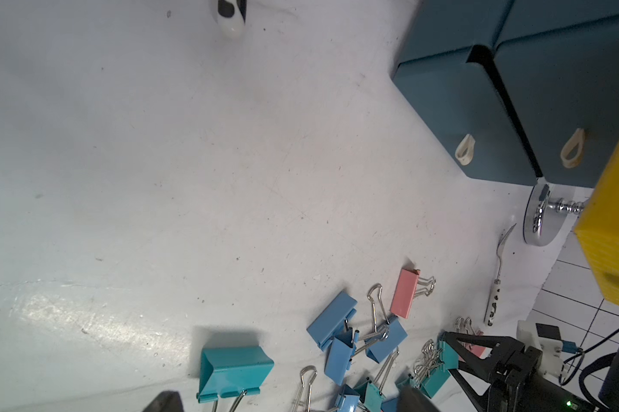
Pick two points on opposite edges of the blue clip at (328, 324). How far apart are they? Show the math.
Actual size ≈ 5.2 cm
Edge pixels: (314, 341), (353, 298)
Size in the image = √((353 − 314)² + (341 − 298)²) = 58 px
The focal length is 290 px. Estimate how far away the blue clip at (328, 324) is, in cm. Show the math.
Distance = focal length × actual size ÷ size in the image = 290 × 5.2 ÷ 58 = 26.0 cm
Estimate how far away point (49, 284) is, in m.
0.15
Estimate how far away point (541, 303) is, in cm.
70.9
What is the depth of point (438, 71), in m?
0.21
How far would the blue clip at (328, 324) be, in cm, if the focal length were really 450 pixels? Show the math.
Distance = focal length × actual size ÷ size in the image = 450 × 5.2 ÷ 58 = 40.3 cm
